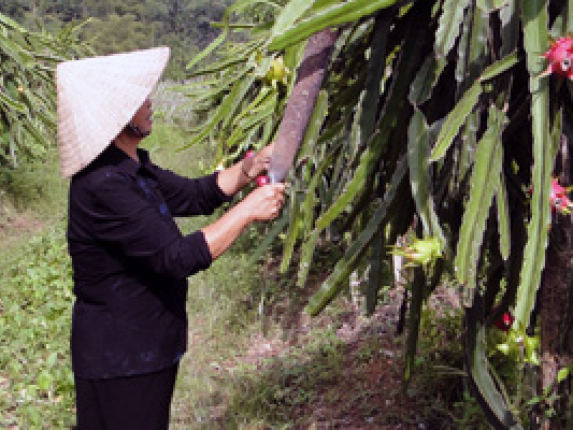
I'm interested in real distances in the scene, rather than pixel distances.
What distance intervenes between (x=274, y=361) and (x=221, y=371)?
0.78 feet

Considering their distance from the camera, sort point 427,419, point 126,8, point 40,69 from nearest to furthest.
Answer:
point 427,419 → point 40,69 → point 126,8

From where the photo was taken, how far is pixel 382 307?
3.06 m

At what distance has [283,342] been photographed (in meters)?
3.29

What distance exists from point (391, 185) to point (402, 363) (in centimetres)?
142

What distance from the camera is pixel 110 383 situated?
167 cm

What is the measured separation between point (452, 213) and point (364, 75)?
1.03ft

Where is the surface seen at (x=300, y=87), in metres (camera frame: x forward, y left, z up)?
(1.25, -0.02, 0.22)

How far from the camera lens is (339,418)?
2.44m

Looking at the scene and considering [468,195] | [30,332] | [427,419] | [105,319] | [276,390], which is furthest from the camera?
[30,332]

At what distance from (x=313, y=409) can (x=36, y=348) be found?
1517mm

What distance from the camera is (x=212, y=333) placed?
345 centimetres

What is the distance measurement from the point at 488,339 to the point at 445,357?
40cm

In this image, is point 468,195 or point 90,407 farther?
point 90,407

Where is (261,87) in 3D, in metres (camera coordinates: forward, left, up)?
(2.35, 0.08, 0.41)

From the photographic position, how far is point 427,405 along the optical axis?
7.58 feet

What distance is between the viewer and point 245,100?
3.40 metres

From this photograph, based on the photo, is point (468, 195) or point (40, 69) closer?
point (468, 195)

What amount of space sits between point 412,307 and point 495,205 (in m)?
0.28

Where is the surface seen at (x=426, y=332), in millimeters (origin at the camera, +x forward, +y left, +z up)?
(2459, -475, -400)

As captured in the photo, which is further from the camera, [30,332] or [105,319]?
[30,332]

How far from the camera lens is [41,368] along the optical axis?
10.5ft

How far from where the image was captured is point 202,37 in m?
47.5
